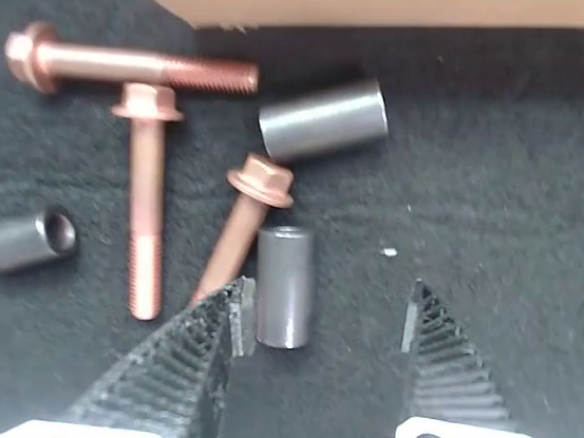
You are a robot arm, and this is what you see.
Please tell me the depth of the tabletop near (507, 182) as seen from the camera.
[A] 0.150 metres
[B] 0.082 metres
Answer: A
How far does the copper bolt near (238, 231) lie from the point of view of this shot?
[A] 0.073 metres
[B] 0.105 metres
[C] 0.153 metres
Answer: C
Guess how far the dark sleeve near (285, 286) is from the lens.
[A] 0.151 metres
[B] 0.297 metres
Answer: A
How far does pixel (457, 410) lie from the point of view of this shot?
[A] 0.086 metres
[B] 0.220 metres
[C] 0.137 metres
Answer: A
I want to know how far the tabletop near (507, 182) is from the copper bolt near (238, 231).
[A] 0.086 metres
[B] 0.048 metres
[C] 0.015 metres
[D] 0.027 metres
Answer: A
Are the camera and pixel (350, 376) separated by more than 0.4 metres?
[A] Yes
[B] No
Answer: B
